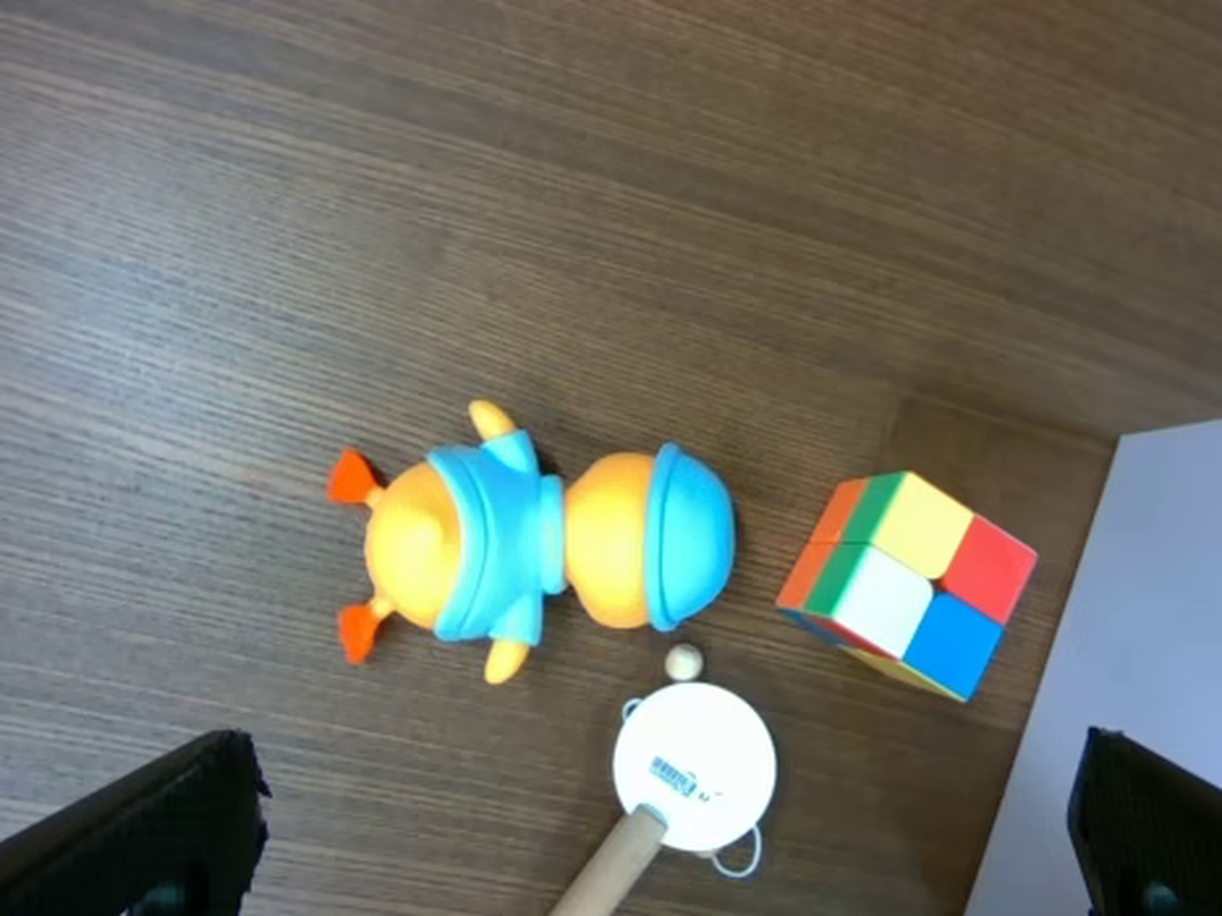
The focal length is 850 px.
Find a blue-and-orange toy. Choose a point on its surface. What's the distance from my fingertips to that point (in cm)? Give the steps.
Where the fingertips would meet: at (662, 773), depth ≈ 9.5 cm
Blue-and-orange toy: at (488, 535), depth ≈ 22.3 cm
Forward = object depth - fingertip depth = 22.3 - 9.5 = 12.8 cm
Right of the fingertips ≈ -4.7 cm
Down from the fingertips ≈ -1.7 cm
Straight-line distance = sqrt(forward^2 + right^2 + down^2) = sqrt(12.8^2 + (-4.7)^2 + (-1.7)^2) = 13.7 cm
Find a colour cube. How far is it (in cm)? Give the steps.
Pixel: (906, 584)
Edges: (817, 529), (1001, 629)
Size in the image = sqrt((1001 - 817)^2 + (629 - 529)^2) = 209 px
Real size ≈ 6.3 cm
Distance from the camera = focal length * real size / size in the image = 850 * 6.3 / 209 = 25.6 cm
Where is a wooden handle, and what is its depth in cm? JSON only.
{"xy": [613, 867], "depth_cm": 25.4}
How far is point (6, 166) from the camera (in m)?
0.25
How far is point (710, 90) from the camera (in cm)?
29.8
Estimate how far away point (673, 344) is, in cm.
28.7
